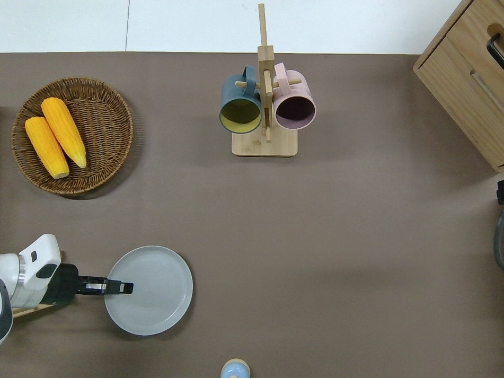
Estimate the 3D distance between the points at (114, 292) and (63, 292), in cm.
9.2
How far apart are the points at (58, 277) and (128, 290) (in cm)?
15.6
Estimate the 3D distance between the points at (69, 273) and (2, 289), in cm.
12.2
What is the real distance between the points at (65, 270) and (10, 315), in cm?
12.9
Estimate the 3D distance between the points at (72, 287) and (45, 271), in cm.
7.0
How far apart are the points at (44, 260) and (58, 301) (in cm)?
9.9
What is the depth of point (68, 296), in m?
0.653
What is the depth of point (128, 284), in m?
0.765
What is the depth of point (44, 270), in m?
0.597
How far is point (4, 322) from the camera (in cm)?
51.6
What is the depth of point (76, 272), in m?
0.671
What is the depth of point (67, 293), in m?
0.650
